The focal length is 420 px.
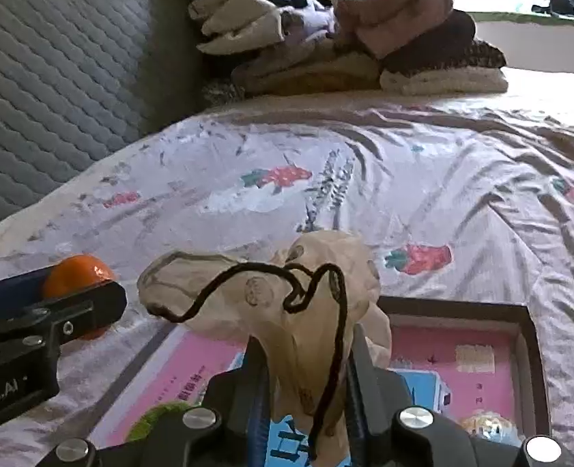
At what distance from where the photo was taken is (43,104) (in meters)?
0.82

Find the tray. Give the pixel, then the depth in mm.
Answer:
[529, 354], 272 mm

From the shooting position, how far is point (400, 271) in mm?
426

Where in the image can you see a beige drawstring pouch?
(307, 299)

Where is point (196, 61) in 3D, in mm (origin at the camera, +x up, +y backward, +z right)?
(588, -1336, -315)

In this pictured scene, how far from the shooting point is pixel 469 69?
3.483 ft

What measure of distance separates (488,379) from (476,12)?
8.971 ft

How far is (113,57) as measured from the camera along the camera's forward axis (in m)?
1.02

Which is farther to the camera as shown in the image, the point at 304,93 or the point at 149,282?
the point at 304,93

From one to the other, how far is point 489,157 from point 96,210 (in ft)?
2.12

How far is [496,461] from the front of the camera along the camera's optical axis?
0.06 metres

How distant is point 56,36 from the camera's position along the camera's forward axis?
32.99 inches

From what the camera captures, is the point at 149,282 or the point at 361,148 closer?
the point at 149,282

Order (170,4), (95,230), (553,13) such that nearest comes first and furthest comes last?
(95,230) → (170,4) → (553,13)

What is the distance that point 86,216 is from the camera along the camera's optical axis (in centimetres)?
63.8

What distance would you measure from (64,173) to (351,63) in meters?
0.88

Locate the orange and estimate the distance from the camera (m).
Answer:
[78, 276], 0.175 m

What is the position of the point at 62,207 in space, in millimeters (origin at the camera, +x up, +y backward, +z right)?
(48, -699, -418)

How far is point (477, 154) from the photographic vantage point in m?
0.63

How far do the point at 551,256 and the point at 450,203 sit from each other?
161 mm
